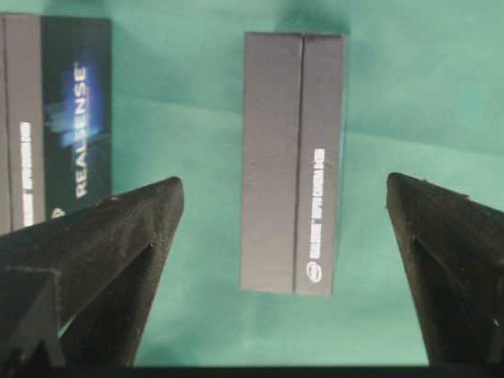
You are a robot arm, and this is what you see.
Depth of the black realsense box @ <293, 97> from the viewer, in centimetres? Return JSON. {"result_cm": 31.1}
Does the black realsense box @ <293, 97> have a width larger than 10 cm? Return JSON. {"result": false}
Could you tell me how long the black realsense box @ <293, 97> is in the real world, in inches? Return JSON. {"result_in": 5.5}
